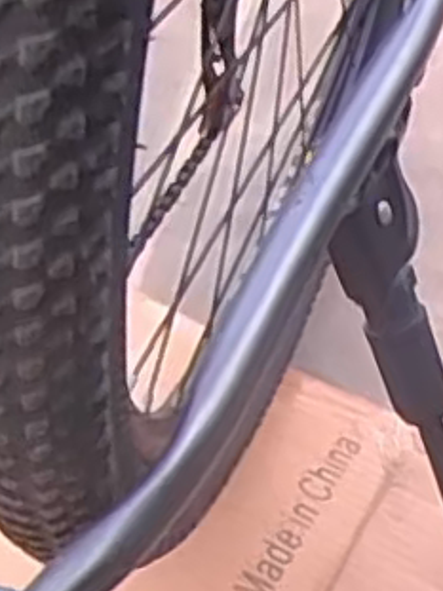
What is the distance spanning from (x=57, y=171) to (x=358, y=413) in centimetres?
46.1

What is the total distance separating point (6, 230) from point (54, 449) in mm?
76

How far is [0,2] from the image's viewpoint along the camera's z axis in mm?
198

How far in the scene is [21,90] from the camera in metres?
0.21

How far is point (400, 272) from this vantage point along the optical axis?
0.44 metres

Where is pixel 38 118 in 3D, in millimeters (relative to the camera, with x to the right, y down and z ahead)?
(-36, -35, 211)

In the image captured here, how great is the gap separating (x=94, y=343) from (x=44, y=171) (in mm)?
53

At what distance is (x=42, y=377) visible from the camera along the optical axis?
25.7 centimetres

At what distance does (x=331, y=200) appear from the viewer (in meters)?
0.35

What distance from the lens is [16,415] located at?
26.7cm

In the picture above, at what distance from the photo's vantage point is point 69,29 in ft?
0.66

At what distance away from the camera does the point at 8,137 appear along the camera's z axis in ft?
0.70

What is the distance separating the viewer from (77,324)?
0.817 ft

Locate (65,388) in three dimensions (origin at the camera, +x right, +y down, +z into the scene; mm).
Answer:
(-38, 22, 263)

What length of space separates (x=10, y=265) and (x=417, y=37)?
209mm

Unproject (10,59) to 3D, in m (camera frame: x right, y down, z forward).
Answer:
(-0.040, -0.045, 0.203)

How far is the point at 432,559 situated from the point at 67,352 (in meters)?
0.39
